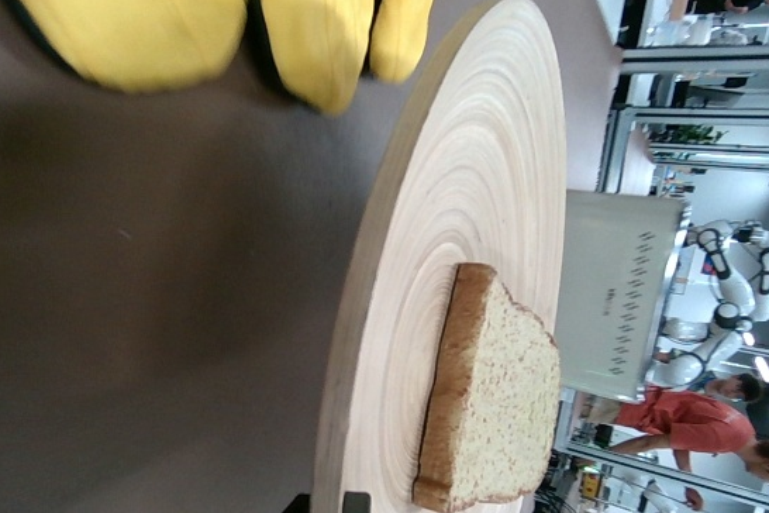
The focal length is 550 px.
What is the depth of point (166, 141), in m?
0.183
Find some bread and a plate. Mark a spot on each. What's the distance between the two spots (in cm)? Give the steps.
Bread: at (496, 396), depth ~ 25.3 cm
Plate: at (468, 234), depth ~ 23.6 cm
Gap across the image ~ 7.4 cm
Depth gap = 25.3 - 23.6 = 1.7 cm
Straight-line distance = sqrt(gap across the image**2 + depth gap**2) = sqrt(7.4**2 + 1.7**2) = 7.6 cm
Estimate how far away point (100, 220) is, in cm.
16.8
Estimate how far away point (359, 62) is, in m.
0.237
